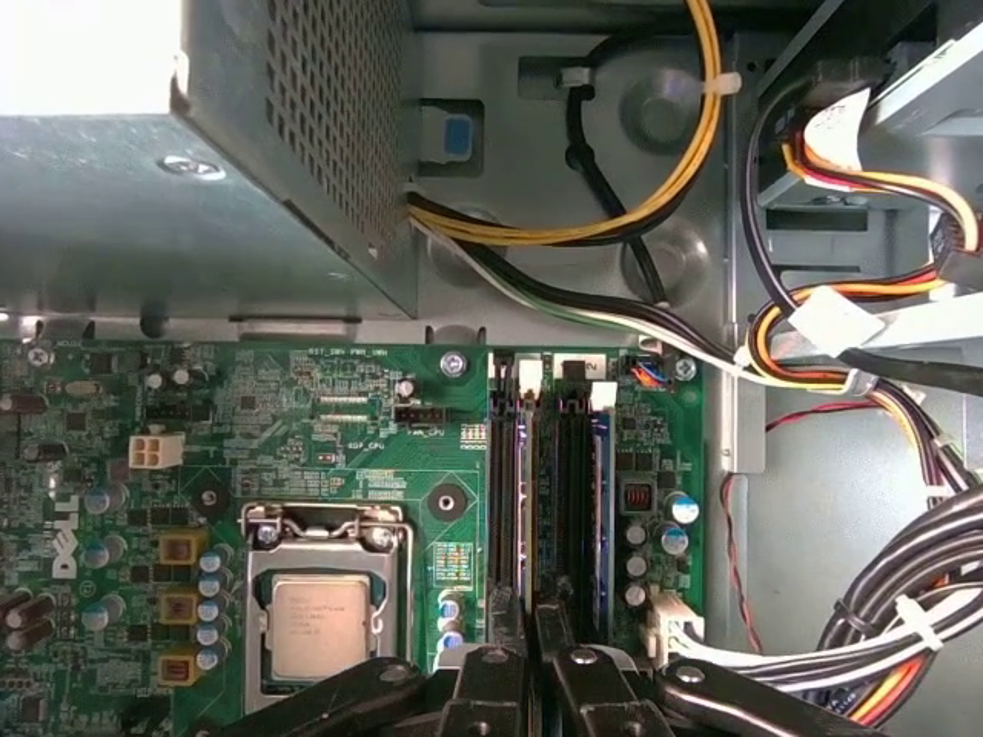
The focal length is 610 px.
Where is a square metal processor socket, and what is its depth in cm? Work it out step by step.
Location: (318, 614)
Edges: (268, 627), (369, 627)
Size in pixels = 369 - 268 = 101 px
Physical size ≈ 3.1 cm
Depth = focal length × physical size / size in pixels = 610 × 3.1 / 101 = 18.7 cm
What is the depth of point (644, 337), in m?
0.190
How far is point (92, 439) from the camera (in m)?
0.192
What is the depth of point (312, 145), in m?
0.088
